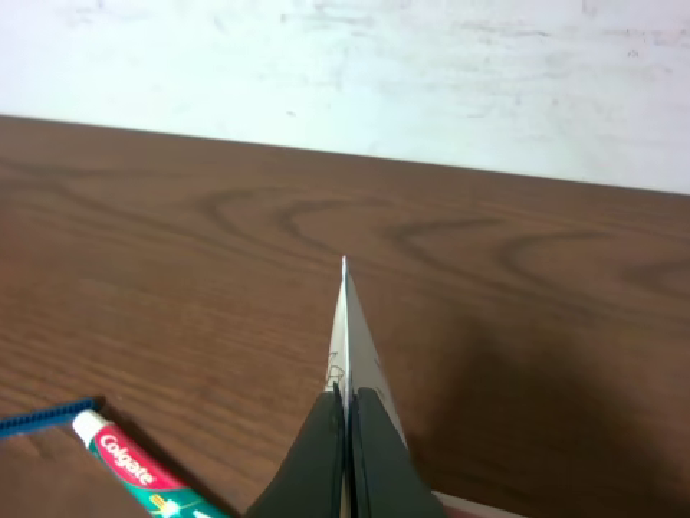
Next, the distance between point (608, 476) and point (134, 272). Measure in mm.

About 399 millimetres.

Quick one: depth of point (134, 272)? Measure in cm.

About 42.2 centimetres.

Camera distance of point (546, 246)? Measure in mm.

About 399 millimetres.

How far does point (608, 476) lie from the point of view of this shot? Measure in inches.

About 11.2 inches.

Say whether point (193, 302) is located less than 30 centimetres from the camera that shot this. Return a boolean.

False

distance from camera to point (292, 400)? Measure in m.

About 0.334 metres.

